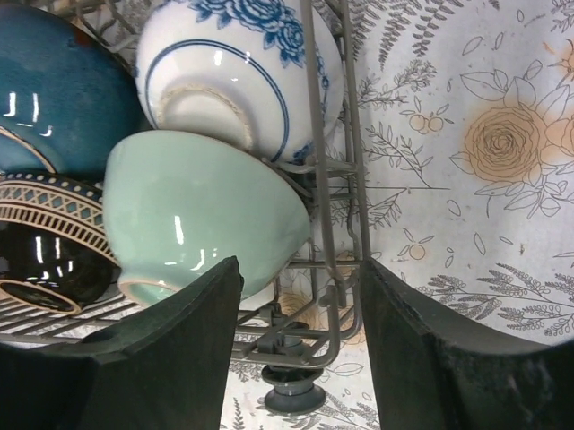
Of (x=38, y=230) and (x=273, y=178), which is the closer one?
(x=273, y=178)

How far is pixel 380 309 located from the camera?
0.108 meters

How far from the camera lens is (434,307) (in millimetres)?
92

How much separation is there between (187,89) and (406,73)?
0.128m

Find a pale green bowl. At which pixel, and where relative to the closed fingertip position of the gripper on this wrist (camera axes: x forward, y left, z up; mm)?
(195, 211), offset (29, 46, 21)

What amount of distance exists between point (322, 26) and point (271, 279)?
13.1 centimetres

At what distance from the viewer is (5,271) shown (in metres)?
0.238

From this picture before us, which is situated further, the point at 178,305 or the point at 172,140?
the point at 172,140

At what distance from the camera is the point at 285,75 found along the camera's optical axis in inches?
6.94

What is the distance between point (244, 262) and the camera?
18.8 centimetres

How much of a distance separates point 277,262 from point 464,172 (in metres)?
0.117

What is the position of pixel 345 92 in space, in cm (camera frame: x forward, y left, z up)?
(24.4, -3.7, 7.7)

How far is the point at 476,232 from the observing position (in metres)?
0.216

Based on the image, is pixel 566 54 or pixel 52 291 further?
pixel 52 291

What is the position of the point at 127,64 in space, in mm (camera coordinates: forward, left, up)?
(319, 129, 122)

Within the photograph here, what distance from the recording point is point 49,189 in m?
0.234

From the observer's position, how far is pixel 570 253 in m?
0.196

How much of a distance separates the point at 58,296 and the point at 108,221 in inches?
3.26
